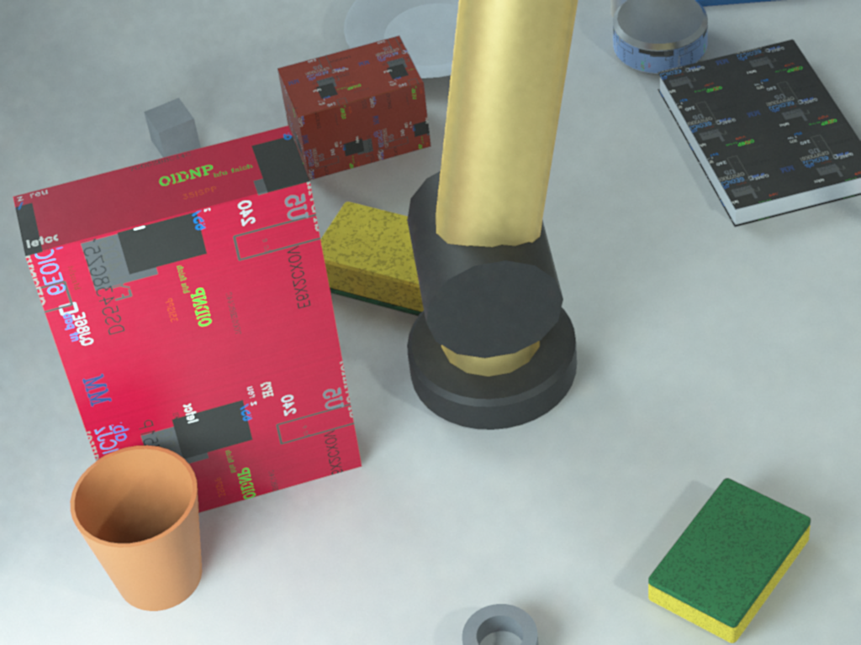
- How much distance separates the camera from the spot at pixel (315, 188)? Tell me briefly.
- Around 1.6 m.
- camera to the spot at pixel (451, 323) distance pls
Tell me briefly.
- About 1.3 m from the camera.
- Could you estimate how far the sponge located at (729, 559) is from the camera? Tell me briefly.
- It's about 1.3 m away.
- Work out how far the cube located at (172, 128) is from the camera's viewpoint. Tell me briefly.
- Around 1.7 m.
